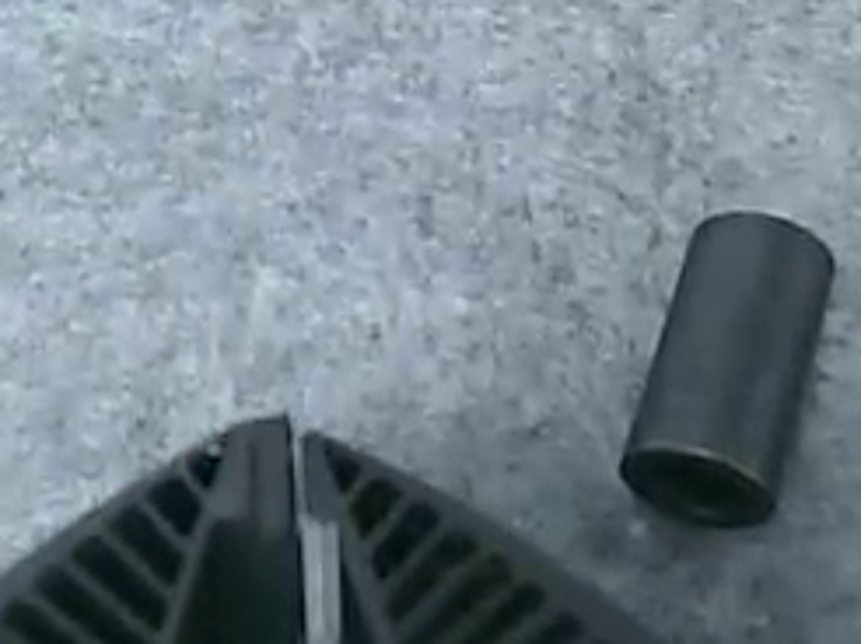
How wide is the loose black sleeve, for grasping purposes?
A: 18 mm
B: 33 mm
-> A: 18 mm
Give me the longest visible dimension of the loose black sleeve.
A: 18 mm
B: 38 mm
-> B: 38 mm
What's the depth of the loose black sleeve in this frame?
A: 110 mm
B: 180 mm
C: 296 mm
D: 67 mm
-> B: 180 mm
